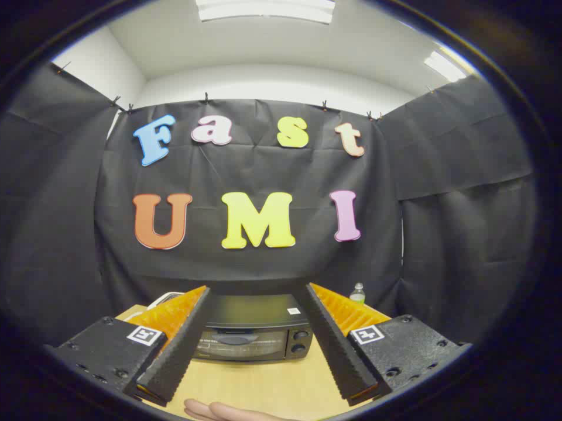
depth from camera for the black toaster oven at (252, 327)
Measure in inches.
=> about 13.9 in
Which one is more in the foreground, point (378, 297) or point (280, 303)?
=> point (280, 303)
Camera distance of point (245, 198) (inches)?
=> about 39.6 in
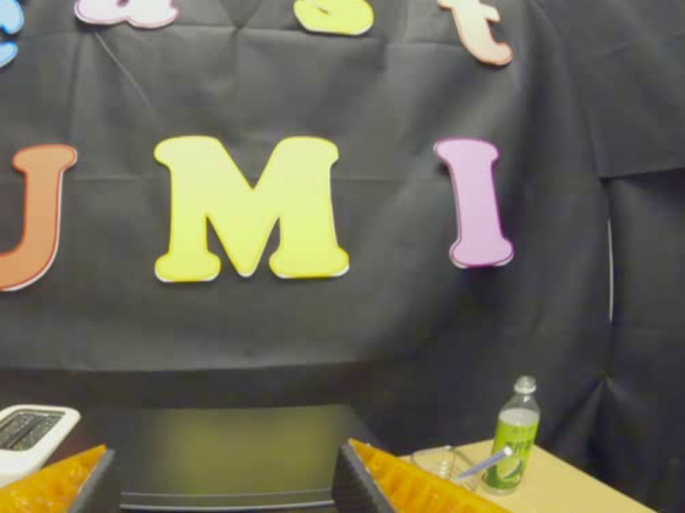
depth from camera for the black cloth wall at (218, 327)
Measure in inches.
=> about 30.0 in
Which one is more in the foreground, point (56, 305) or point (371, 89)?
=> point (56, 305)
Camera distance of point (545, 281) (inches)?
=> about 40.4 in
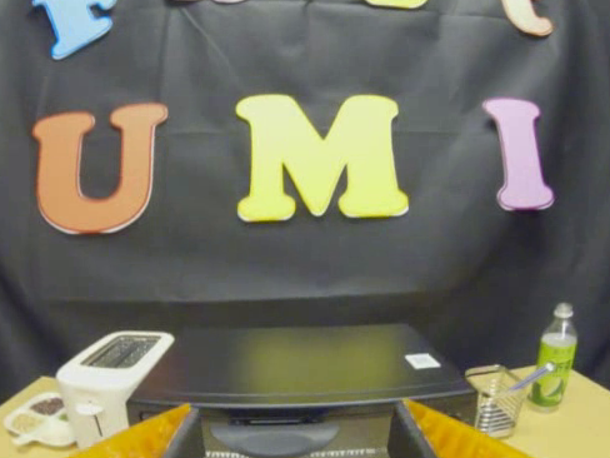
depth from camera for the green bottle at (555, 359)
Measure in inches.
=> about 20.3 in
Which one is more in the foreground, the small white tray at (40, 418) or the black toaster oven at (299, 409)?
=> the black toaster oven
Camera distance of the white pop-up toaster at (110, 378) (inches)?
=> about 16.3 in
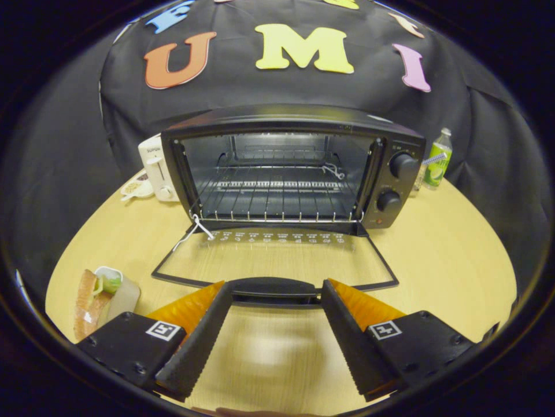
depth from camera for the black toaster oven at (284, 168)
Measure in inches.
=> about 15.9 in
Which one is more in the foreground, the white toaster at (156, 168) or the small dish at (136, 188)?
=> the white toaster
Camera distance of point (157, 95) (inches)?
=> about 19.8 in
